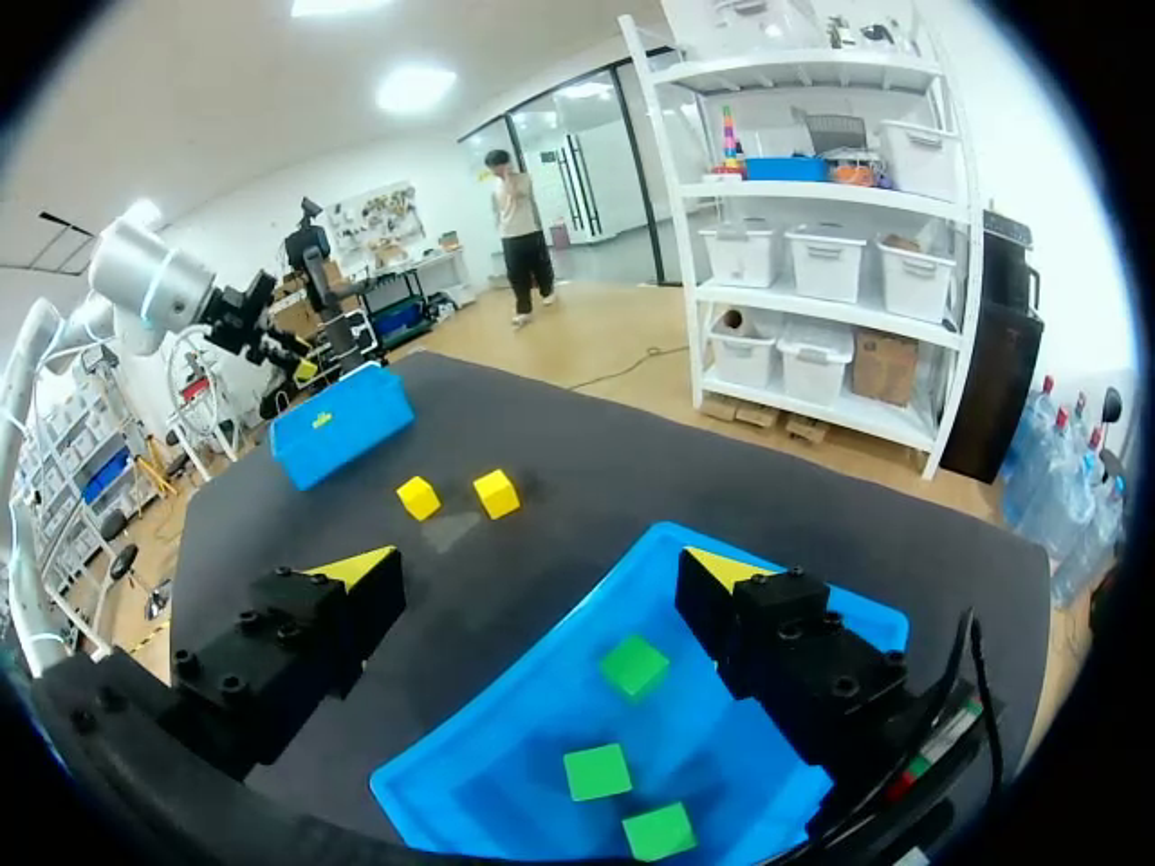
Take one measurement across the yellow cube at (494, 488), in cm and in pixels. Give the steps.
True span ≈ 4.1 cm
Edges: (487, 474), (507, 513)
Span in the image = √((507 - 487)² + (513 - 474)²) = 44 px
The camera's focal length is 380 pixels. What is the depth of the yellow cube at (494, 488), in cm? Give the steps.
Depth = focal length × true span / span in the image = 380 × 4.1 / 44 = 35.4 cm
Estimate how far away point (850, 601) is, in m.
0.132
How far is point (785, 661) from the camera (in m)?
0.049
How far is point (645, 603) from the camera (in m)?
0.220
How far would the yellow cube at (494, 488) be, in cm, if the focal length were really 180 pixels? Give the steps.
Depth = focal length × true span / span in the image = 180 × 4.1 / 44 = 16.8 cm
